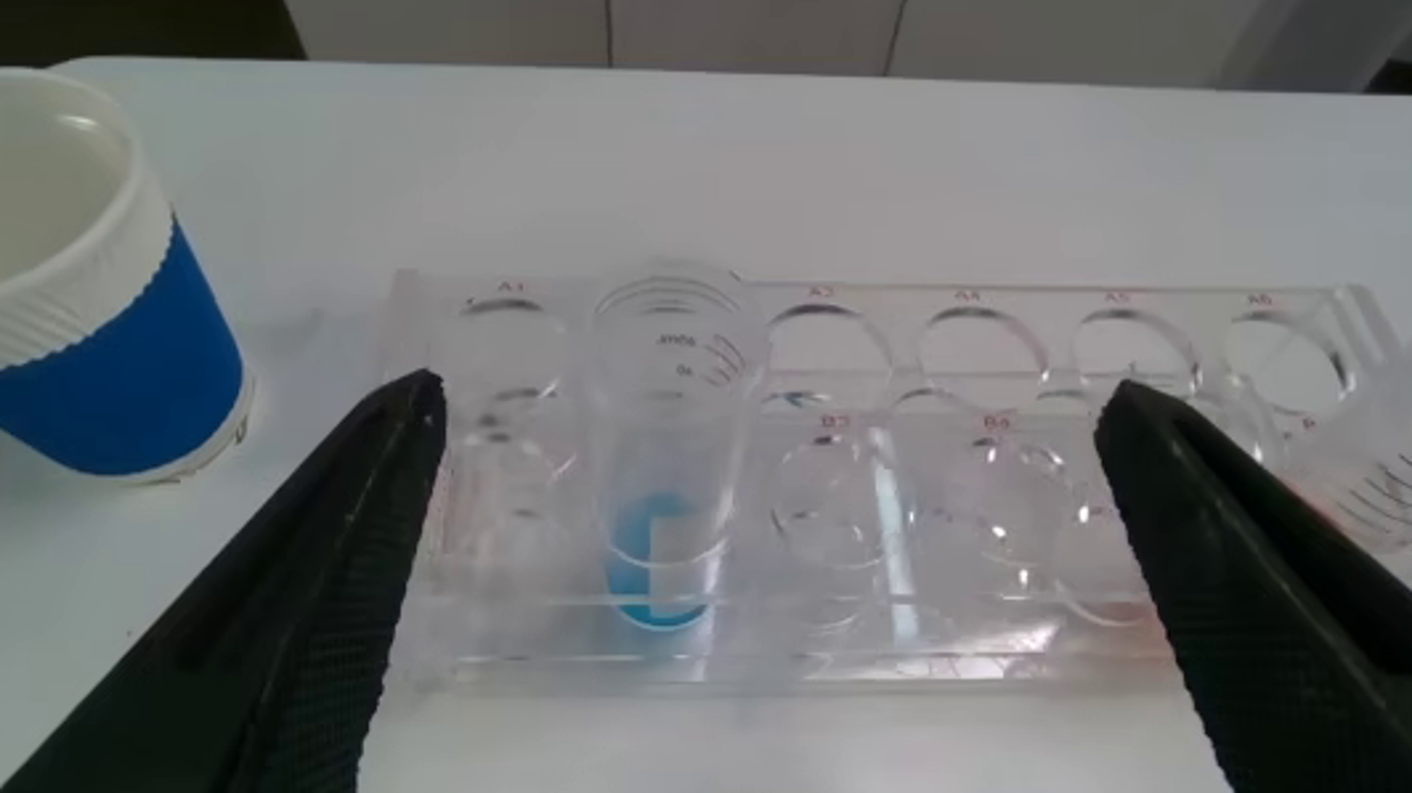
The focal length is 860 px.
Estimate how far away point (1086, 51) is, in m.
1.011
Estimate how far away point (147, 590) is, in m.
0.235
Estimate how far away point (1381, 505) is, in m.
0.171
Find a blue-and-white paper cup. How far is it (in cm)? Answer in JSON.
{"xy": [43, 279], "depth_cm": 17.6}
